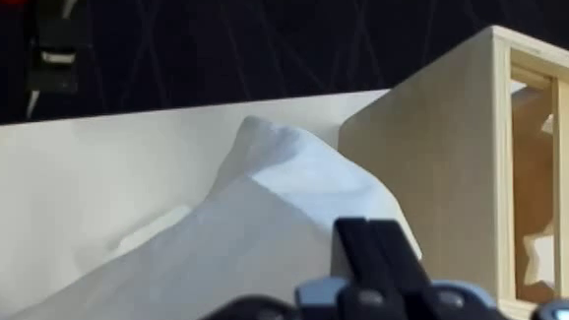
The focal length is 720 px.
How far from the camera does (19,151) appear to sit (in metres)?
0.369

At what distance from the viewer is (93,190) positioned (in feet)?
1.252

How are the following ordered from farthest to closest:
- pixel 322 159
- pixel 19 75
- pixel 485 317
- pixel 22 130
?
pixel 19 75
pixel 22 130
pixel 322 159
pixel 485 317

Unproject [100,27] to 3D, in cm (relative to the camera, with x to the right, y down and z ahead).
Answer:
(-32.8, -23.7, 127.5)

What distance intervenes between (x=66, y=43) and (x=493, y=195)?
0.635 ft

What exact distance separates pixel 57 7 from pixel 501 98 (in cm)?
20.0

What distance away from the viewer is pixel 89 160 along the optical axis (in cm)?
38.5

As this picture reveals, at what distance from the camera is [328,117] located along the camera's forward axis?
18.40 inches

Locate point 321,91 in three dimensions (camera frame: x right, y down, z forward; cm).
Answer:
(7.1, -13.7, 145.1)

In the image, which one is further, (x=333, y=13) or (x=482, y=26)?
(x=482, y=26)

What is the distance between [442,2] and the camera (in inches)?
65.21

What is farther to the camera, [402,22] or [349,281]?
[402,22]

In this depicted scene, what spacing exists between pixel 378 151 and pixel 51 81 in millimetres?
190

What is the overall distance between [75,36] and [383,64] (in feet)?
4.207

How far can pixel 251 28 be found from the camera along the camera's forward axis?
1.422m

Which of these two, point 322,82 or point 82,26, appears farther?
point 322,82

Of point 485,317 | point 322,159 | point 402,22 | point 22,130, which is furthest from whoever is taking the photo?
point 402,22

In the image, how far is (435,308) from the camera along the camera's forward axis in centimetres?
12.6

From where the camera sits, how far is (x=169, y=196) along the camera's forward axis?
15.76 inches

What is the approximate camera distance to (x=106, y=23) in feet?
4.211

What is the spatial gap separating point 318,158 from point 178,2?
1208 millimetres

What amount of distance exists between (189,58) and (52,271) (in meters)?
1.015

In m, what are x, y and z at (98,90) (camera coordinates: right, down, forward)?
(-0.323, -0.122, 1.241)
